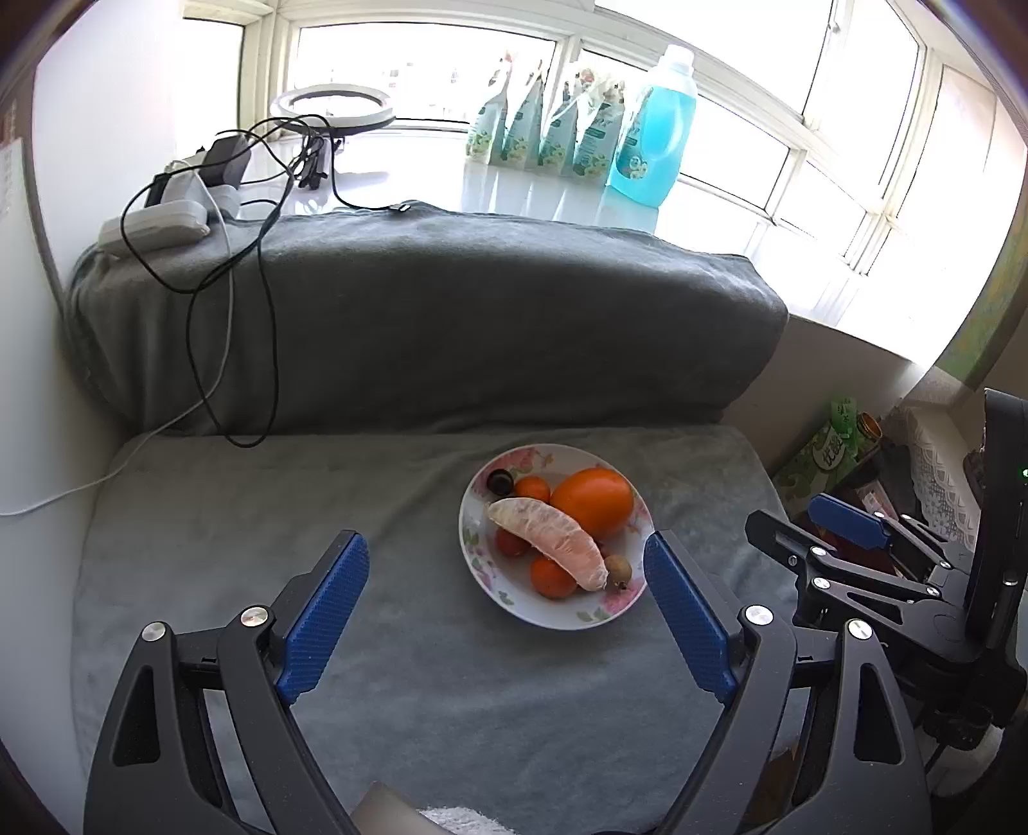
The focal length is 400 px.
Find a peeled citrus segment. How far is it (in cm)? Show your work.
Pixel: (552, 542)
Edge pixels: (541, 554), (569, 516)
Apparent size = √((569 - 541)² + (554 - 516)²) = 47 px
True size ≈ 3.7 cm
Distance = focal length · true size / apparent size = 400 · 3.7 / 47 = 31.5 cm
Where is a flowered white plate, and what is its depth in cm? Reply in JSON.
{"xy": [480, 569], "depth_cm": 29.4}
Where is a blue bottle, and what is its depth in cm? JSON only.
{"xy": [656, 128], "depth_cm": 47.2}
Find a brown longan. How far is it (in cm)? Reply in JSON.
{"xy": [617, 569], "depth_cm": 30.0}
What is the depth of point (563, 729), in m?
0.237
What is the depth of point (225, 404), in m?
0.341
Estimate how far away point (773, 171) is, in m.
0.922
